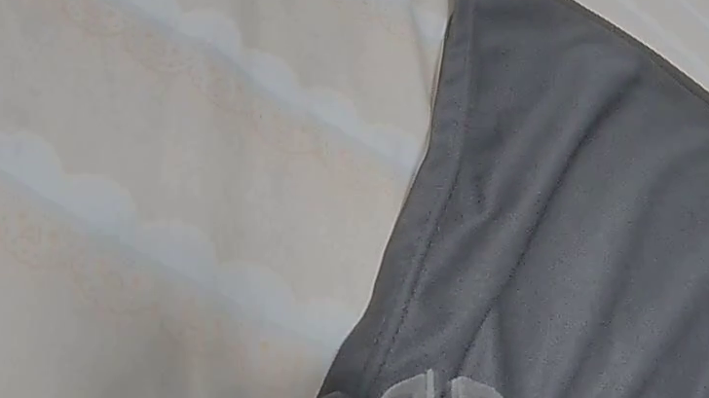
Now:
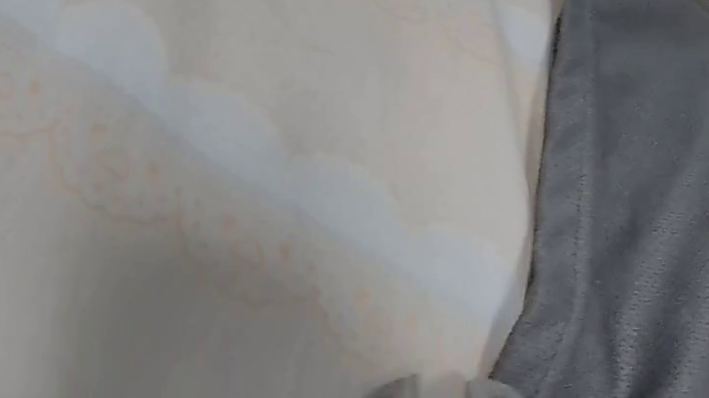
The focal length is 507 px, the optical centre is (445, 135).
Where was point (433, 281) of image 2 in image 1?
[378, 151]
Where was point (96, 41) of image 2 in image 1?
[201, 31]
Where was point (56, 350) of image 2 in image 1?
[195, 171]
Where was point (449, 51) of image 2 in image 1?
[384, 36]
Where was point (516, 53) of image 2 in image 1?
[425, 37]
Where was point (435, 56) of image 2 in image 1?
[376, 39]
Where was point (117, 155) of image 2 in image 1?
[219, 85]
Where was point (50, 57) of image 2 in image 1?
[178, 38]
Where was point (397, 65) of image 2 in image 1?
[355, 44]
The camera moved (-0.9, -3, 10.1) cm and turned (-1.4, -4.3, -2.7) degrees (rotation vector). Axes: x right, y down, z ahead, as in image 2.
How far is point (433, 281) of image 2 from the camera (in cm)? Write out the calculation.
Same point in image 1: (378, 151)
Lens distortion: small
Corrected for the turn = (378, 151) rotated by (1.4, 4.3, 2.7) degrees = (416, 136)
Shift in y = 136 - 281 = -145 px
Pixels from centre = 136 - 135 = 1 px
Depth = (focal length * move down - pixels from centre * move ahead) / shift = (507 * (-3) - 1 * 10.1) / (-145) = (-1521 - 10.1) / (-145) = -1531.1 / (-145) = 10.6 cm
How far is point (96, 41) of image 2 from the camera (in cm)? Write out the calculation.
Same point in image 1: (201, 31)
Lens distortion: too large to triangulate
Depth by eye ≈ 8.7 cm
